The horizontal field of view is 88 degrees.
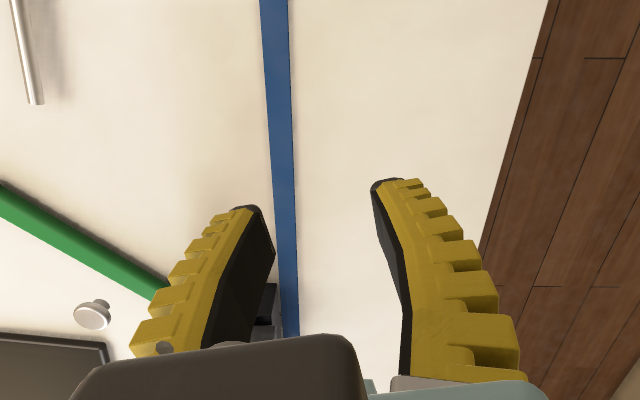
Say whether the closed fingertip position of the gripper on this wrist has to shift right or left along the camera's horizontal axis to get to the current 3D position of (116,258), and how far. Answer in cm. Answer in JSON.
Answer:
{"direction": "left", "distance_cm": 24.5}

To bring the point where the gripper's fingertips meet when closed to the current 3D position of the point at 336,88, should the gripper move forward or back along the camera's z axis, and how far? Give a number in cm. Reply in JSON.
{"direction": "forward", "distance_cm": 17.1}

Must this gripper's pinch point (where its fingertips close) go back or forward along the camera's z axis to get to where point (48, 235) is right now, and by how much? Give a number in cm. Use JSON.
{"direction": "forward", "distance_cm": 23.6}

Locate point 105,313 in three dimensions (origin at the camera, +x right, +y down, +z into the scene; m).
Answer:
(-0.197, 0.104, 0.305)

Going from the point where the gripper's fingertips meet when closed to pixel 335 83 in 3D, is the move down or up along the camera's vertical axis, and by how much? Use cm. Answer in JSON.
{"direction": "up", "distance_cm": 12.0}

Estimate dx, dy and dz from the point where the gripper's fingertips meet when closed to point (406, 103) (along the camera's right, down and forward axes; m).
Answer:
(0.083, -0.104, 0.177)

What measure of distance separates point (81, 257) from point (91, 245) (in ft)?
0.065

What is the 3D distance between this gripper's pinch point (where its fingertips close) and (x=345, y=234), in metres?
0.254

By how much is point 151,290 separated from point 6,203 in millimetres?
177

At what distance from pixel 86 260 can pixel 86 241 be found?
24 millimetres

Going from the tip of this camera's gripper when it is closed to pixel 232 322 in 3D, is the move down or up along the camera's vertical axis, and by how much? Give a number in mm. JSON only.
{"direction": "down", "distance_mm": 25}

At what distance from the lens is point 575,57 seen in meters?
0.973

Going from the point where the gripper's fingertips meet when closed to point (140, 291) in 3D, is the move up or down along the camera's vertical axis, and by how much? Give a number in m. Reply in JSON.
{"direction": "down", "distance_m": 0.103}

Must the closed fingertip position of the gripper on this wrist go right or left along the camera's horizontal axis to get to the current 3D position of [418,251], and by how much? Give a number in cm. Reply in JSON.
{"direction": "right", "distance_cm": 2.7}

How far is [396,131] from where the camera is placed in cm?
33.2

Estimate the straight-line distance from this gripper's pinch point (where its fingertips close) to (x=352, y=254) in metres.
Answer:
0.273

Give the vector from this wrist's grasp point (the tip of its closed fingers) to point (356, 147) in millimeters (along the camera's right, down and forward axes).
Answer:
(37, -65, 199)

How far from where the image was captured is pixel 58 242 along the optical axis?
1.254ft

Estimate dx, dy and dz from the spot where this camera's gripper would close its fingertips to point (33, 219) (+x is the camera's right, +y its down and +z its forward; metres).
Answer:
(-0.317, 0.010, 0.226)

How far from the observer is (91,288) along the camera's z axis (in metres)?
0.440
